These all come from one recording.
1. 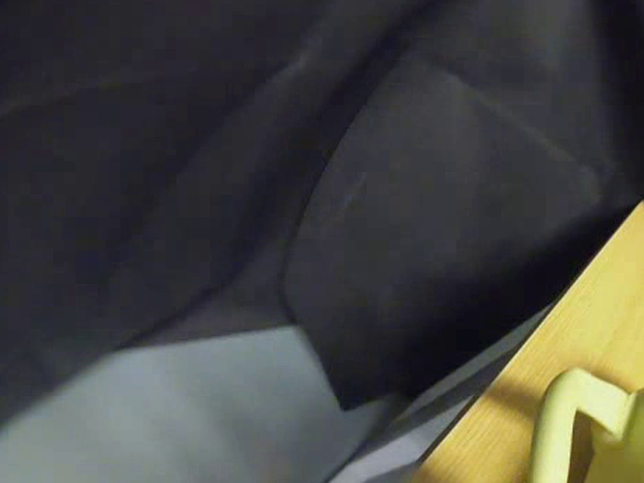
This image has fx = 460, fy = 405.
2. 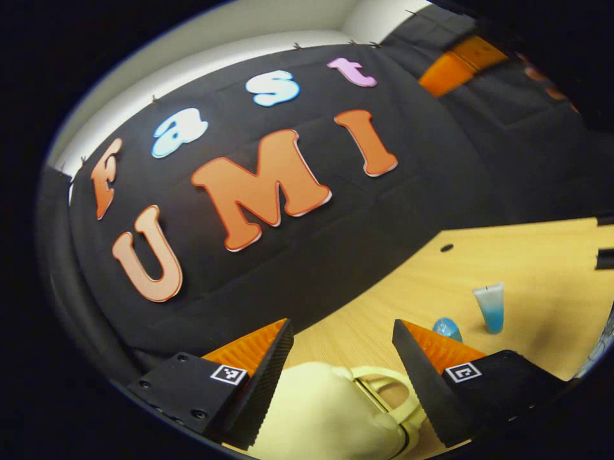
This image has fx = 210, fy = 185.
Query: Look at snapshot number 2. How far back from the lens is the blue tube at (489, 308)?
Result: Maybe 18.8 cm.
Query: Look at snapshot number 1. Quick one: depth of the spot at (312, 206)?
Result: About 79.4 cm from the camera.
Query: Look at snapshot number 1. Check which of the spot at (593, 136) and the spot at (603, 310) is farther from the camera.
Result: The farther one is the spot at (593, 136).
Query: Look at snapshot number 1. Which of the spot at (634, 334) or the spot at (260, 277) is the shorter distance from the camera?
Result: The spot at (634, 334) sits closer.
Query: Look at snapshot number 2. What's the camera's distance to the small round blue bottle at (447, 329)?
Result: Maybe 18.3 cm.
